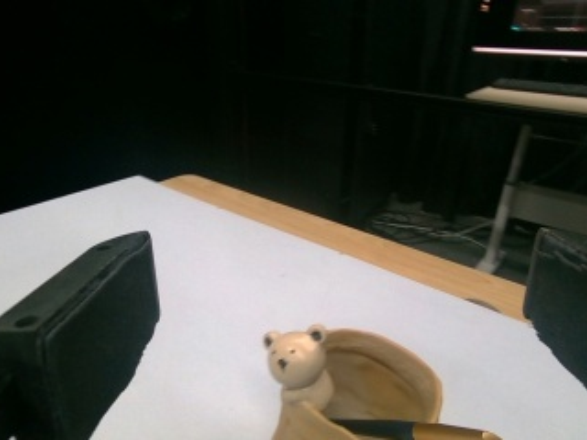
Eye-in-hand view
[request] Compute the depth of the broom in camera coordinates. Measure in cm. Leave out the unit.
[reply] not in the image
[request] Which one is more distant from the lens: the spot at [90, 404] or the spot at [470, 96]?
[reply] spot at [470, 96]
